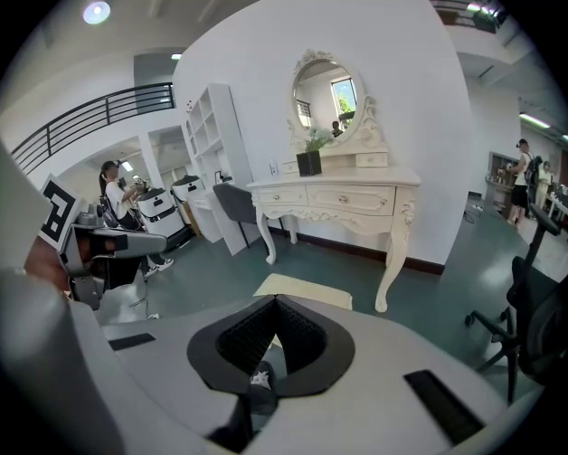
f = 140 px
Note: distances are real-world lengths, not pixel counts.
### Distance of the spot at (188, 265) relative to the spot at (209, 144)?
1.5 meters.

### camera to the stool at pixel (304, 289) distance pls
0.5 meters.

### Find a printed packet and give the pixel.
Not in frame.

